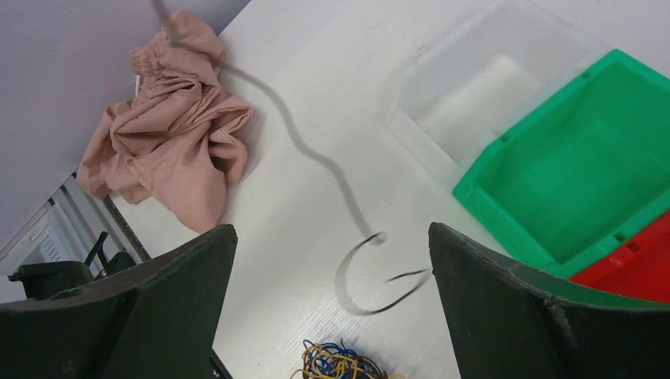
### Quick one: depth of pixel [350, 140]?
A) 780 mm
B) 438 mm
B

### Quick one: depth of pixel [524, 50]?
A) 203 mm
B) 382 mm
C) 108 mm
B

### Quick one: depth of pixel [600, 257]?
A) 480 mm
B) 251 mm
B

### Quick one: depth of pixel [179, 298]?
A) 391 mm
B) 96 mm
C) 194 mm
B

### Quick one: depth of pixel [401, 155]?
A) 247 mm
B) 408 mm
B

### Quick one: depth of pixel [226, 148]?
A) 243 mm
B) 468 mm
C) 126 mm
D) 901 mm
B

